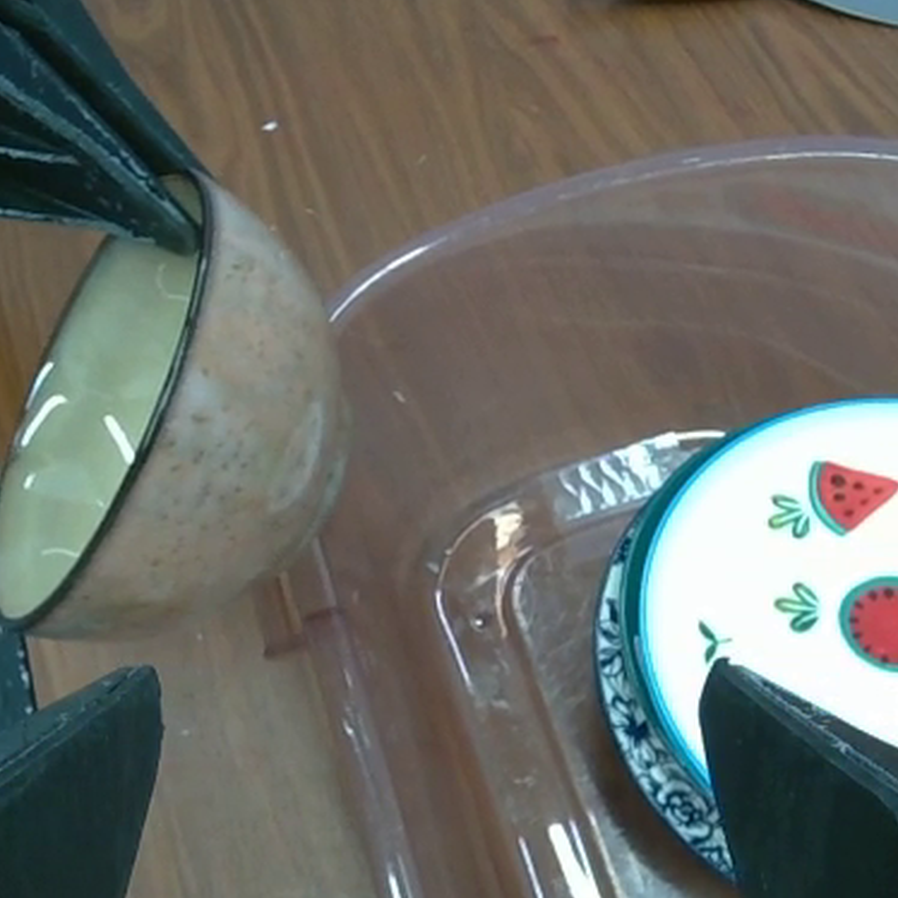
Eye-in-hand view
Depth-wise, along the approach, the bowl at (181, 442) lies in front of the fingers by 6.8 centimetres.
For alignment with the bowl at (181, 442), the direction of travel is left.
